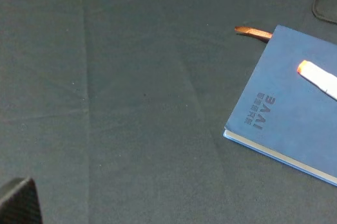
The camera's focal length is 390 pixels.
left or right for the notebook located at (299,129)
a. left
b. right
b
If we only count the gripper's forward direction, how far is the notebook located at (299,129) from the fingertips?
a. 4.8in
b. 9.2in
b
